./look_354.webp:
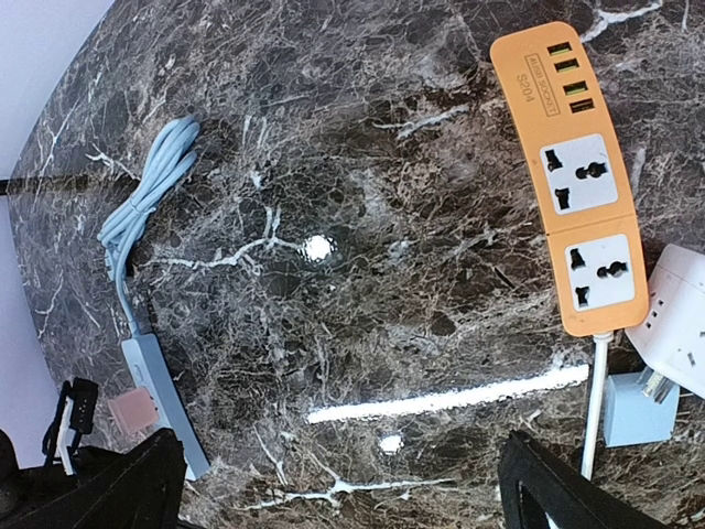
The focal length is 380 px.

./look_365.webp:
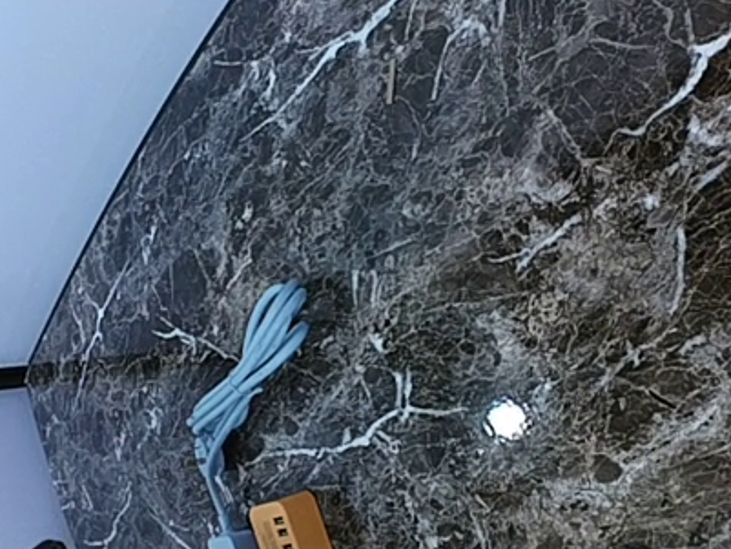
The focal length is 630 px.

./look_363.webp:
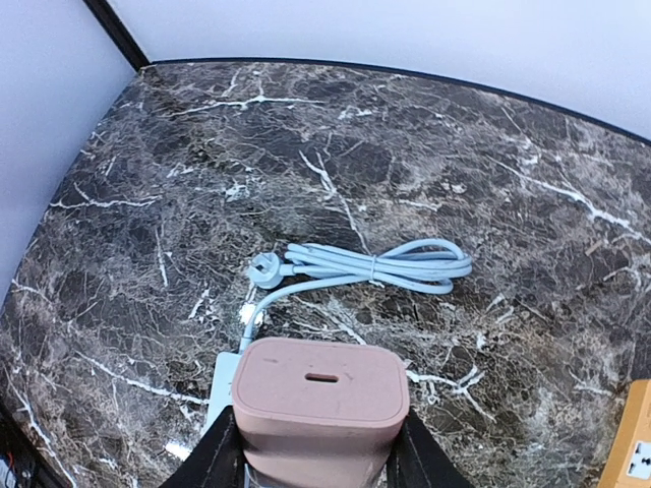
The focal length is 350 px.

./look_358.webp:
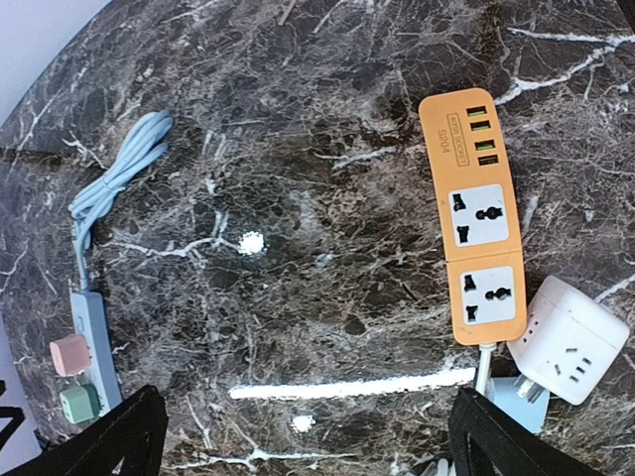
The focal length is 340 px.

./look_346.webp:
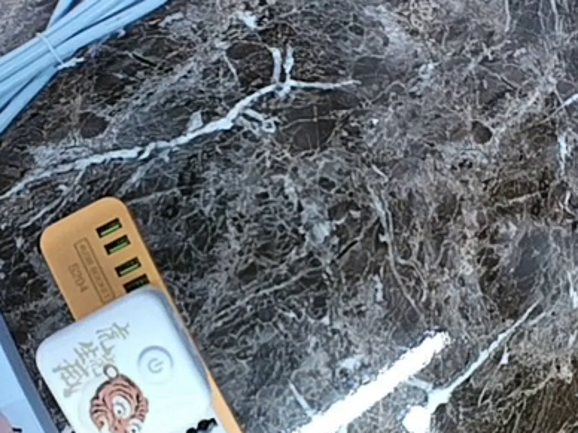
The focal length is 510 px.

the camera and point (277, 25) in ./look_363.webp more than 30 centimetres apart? yep
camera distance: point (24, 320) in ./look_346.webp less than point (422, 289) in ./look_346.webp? yep
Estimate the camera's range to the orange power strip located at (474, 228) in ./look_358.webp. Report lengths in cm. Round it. The orange power strip located at (474, 228) in ./look_358.webp has a depth from the camera of 19 centimetres.
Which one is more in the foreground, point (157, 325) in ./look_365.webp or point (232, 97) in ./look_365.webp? Of point (157, 325) in ./look_365.webp and point (232, 97) in ./look_365.webp, nearest the camera position is point (232, 97) in ./look_365.webp.
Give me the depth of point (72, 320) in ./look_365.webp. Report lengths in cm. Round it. From the look of it, point (72, 320) in ./look_365.webp is 76 centimetres from the camera.
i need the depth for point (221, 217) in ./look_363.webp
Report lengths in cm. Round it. Looking through the camera, point (221, 217) in ./look_363.webp is about 41 centimetres away.
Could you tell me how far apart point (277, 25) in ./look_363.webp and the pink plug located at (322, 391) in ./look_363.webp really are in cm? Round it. The real-world distance between point (277, 25) in ./look_363.webp and the pink plug located at (322, 391) in ./look_363.webp is approximately 56 centimetres.
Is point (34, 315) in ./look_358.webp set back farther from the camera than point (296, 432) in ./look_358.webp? yep
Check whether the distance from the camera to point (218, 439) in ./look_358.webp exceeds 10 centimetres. yep
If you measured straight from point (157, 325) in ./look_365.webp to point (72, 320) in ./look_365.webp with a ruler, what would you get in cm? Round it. Straight-line distance, point (157, 325) in ./look_365.webp to point (72, 320) in ./look_365.webp: 24 centimetres.
